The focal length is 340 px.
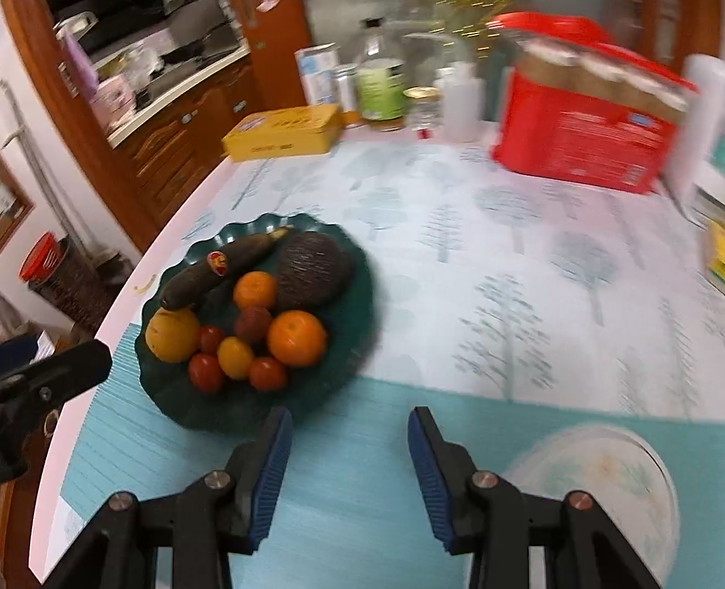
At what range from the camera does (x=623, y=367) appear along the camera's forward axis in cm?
23.2

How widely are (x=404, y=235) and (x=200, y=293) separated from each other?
212 mm

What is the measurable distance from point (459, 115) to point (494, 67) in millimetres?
155

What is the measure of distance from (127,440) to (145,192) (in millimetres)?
1159

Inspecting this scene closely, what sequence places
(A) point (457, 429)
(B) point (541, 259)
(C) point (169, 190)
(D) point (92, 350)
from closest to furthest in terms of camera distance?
(D) point (92, 350) < (A) point (457, 429) < (B) point (541, 259) < (C) point (169, 190)

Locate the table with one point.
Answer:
[540,235]

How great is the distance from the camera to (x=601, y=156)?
0.343 metres

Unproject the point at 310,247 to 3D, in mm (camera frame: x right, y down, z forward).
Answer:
(-42, -39, 273)

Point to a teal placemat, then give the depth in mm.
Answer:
[348, 554], 179 mm

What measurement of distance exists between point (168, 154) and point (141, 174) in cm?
17.7

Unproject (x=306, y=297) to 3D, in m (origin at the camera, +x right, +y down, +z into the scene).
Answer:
(-0.045, 0.002, 0.269)

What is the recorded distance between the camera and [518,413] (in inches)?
8.94

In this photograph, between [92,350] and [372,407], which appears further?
[372,407]

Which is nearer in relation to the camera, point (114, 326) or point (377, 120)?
point (114, 326)

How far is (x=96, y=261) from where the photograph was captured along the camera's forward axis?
1082 mm

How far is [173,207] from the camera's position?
48.68 inches

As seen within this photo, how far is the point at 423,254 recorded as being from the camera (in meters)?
0.334

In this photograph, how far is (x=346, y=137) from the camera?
1.682 feet

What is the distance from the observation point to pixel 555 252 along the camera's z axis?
320 mm
